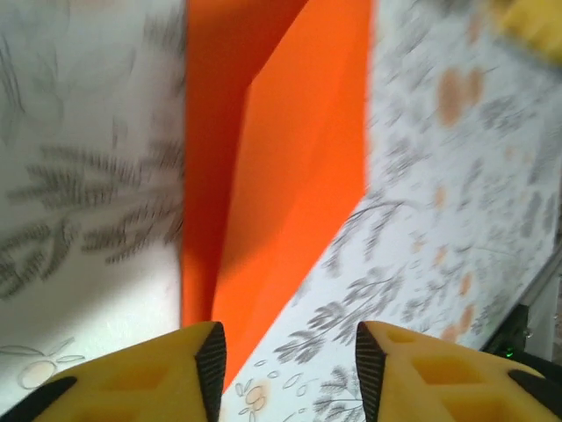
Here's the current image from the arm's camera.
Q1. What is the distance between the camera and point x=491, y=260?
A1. Approximately 0.334 m.

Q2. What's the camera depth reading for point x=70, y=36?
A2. 0.090 m.

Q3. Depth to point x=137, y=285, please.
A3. Roughly 0.111 m.

